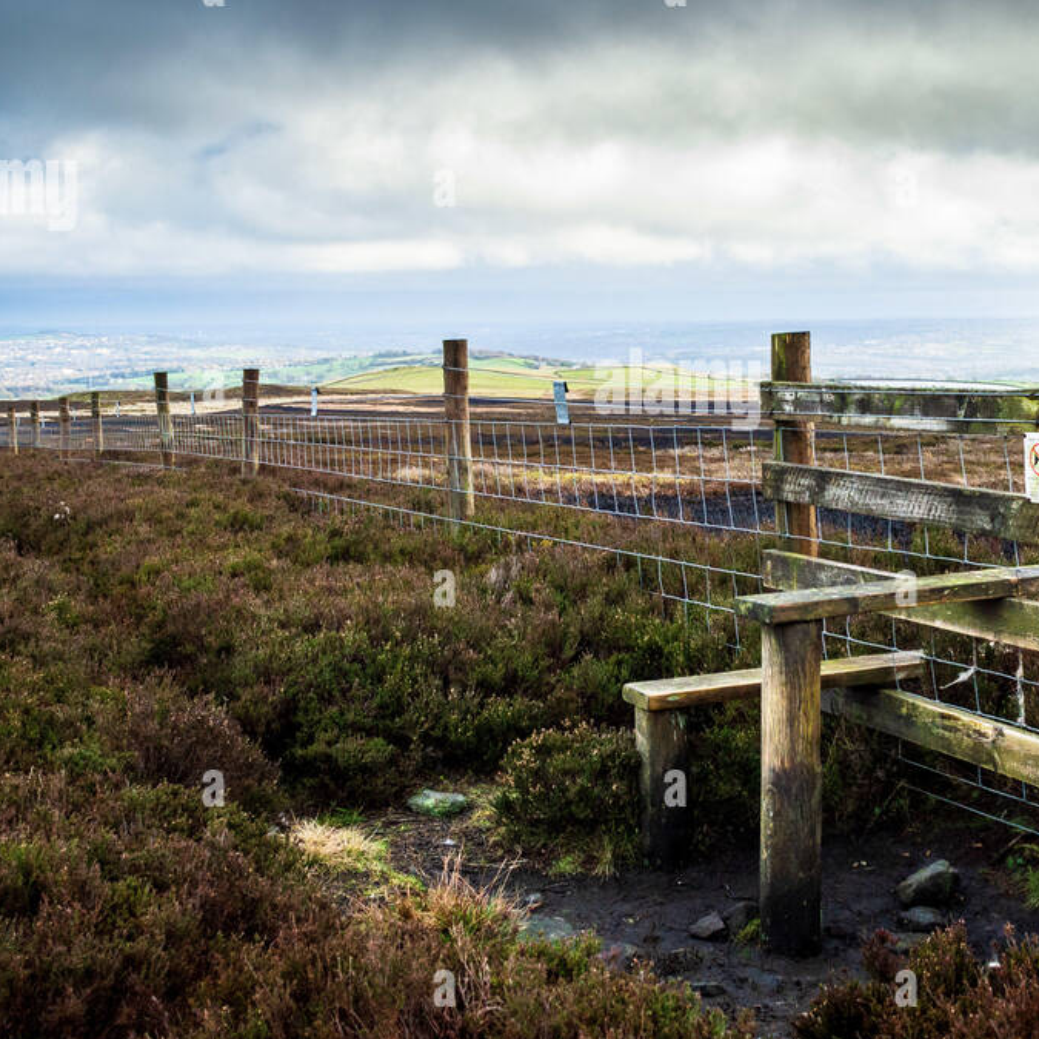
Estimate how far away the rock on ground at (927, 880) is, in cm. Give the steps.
Opposite edges: (895, 889), (959, 889)
Actual size ≈ 30.5 cm
Apparent size = 959 - 895 = 64 px
Focal length ≈ 1120 px
Distance from the camera = focal length * actual size / apparent size = 1120 * 30.5 / 64 = 533.8 cm
